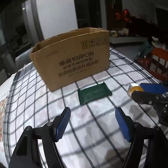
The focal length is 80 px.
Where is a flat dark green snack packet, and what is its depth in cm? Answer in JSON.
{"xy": [94, 93], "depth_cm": 22.1}
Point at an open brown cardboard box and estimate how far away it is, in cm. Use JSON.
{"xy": [73, 58], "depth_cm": 20.1}
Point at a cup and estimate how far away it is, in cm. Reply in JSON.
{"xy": [135, 89], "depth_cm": 12.8}
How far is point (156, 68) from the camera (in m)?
0.402
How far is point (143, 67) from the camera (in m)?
0.436
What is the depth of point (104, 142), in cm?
14.2
